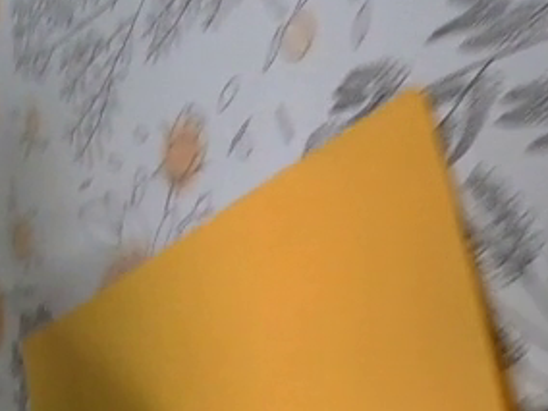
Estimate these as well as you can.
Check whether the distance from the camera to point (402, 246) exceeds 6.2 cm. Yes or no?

Yes.

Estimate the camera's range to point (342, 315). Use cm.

15.5 cm.

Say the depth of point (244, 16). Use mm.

182 mm.

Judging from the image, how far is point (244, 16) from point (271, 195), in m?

0.043 m.

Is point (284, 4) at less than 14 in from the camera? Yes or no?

Yes.

